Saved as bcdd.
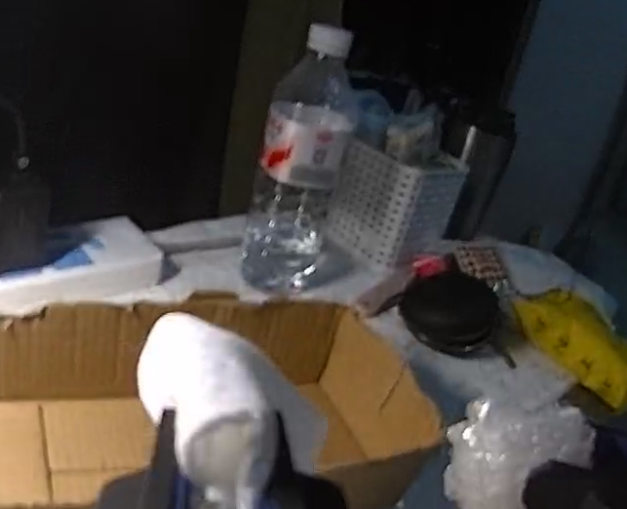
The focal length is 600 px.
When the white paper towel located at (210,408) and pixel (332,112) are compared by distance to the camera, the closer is the white paper towel located at (210,408).
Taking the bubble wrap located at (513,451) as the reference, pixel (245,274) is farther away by 13.6 in.
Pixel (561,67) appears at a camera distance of 79.1 in.
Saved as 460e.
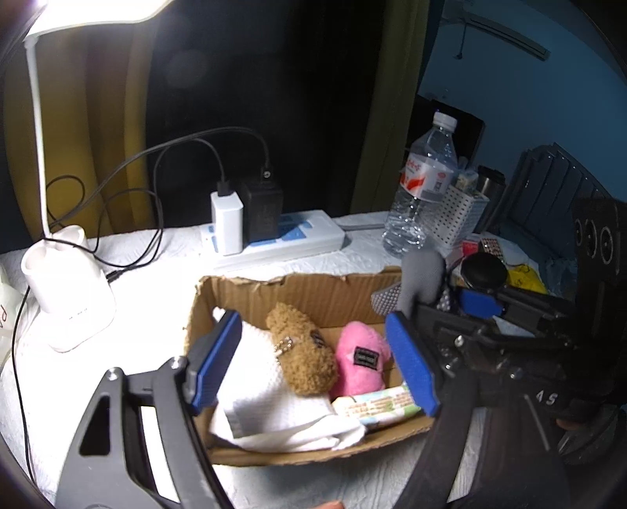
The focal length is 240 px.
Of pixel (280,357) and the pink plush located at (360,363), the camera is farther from the pink plush located at (360,363).
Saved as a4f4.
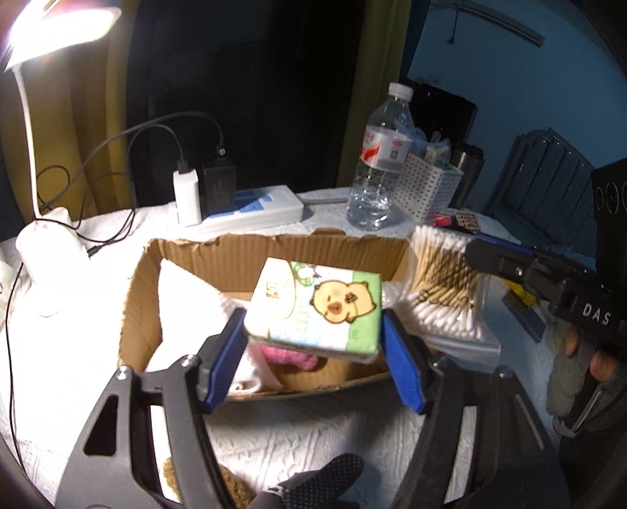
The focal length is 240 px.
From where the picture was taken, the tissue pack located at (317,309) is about 4.3 in away.
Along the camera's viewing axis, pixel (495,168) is 58.2 in out.
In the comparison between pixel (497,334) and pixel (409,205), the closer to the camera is pixel (497,334).
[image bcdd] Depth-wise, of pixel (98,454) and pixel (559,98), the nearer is pixel (98,454).
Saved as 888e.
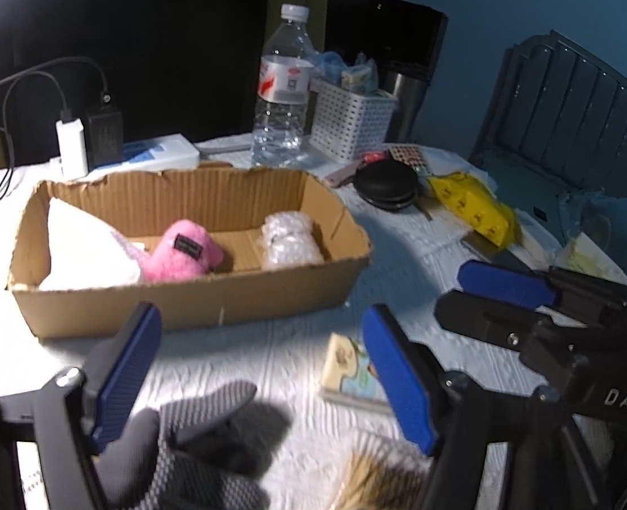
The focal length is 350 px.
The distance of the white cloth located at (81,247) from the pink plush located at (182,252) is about 3.1 in.
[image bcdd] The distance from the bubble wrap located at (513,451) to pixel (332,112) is 12.7 in.
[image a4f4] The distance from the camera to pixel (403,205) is 17.2 in.
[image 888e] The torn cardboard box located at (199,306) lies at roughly 8.5 in from the camera.
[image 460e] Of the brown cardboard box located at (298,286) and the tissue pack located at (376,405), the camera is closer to the tissue pack.
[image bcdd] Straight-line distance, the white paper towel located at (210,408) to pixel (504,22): 76.3 in.
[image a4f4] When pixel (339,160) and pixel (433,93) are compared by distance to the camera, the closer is pixel (339,160).
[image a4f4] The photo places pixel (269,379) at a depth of 5.1 in.
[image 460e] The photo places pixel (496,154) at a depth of 55.8 in.
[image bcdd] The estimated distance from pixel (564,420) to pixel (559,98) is 84.6 in.
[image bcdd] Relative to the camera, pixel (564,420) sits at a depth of 7.1 in.
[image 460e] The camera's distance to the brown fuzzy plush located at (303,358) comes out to 5.6 in.
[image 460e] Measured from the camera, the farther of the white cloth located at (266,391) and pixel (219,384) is the white cloth located at (266,391).
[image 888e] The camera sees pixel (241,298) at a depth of 8.9 in.
